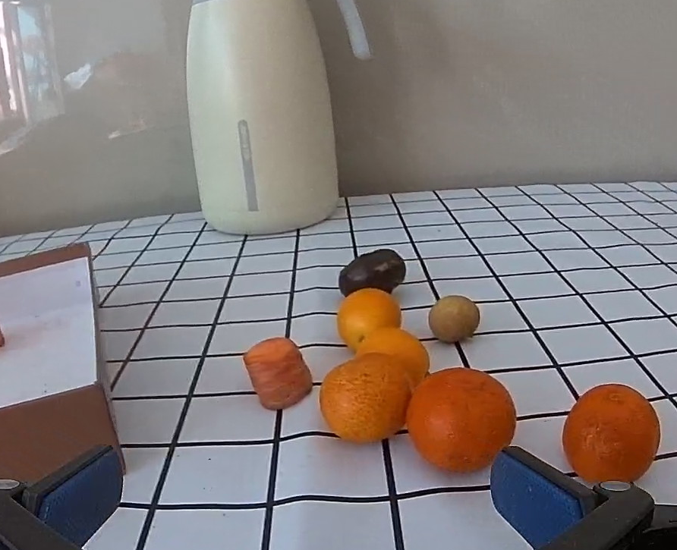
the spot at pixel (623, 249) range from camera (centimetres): 40.6
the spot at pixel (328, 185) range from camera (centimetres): 51.1
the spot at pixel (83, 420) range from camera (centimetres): 19.8
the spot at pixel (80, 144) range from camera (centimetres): 59.3
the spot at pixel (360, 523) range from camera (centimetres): 18.5
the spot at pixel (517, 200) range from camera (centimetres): 54.0
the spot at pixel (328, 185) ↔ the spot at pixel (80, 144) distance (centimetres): 30.5
